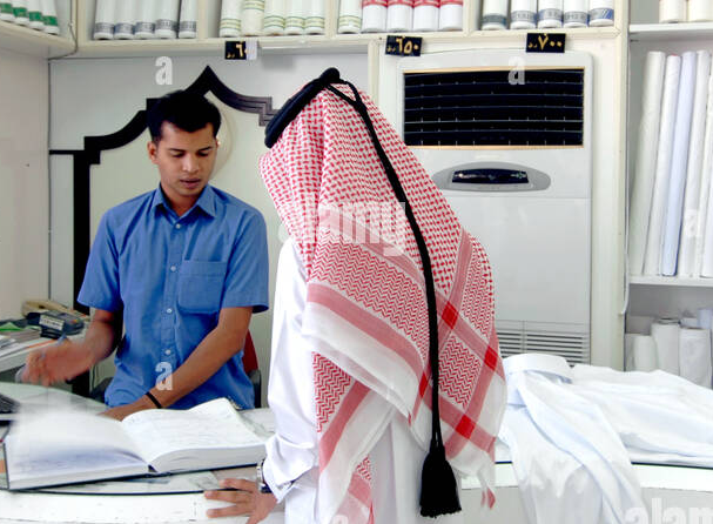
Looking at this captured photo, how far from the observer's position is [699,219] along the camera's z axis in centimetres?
317

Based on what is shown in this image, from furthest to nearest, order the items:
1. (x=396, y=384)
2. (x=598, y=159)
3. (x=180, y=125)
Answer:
(x=598, y=159)
(x=180, y=125)
(x=396, y=384)

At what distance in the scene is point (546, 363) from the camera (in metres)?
2.31

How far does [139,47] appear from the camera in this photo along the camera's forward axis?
3.62 m

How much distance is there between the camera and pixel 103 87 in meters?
3.85

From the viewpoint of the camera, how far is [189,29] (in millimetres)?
3634

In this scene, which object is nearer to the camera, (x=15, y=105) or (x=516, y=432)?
(x=516, y=432)

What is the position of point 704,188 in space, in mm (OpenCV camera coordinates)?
(1111, -234, 3172)

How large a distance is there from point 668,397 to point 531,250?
1.17 meters

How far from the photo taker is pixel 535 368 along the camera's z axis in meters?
2.26

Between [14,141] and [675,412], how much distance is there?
8.91ft

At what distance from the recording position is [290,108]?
1.61 m

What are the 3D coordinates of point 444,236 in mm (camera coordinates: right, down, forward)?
(148, -42, 1661)

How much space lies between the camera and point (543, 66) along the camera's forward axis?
3.20m

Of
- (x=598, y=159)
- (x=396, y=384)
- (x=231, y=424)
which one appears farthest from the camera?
(x=598, y=159)

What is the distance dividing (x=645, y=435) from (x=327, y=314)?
846 millimetres

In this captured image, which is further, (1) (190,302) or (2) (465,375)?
(1) (190,302)

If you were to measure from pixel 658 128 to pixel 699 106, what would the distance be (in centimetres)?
14

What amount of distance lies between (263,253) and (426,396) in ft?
3.23

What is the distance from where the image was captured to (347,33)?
342 cm

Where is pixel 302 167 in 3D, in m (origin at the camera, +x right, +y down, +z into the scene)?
(-0.09, -0.15, 1.56)

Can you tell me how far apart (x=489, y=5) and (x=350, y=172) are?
6.32 ft

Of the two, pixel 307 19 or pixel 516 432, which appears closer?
pixel 516 432
